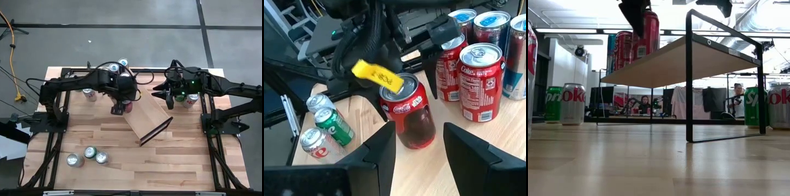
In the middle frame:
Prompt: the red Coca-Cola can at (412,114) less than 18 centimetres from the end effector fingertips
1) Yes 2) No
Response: 1

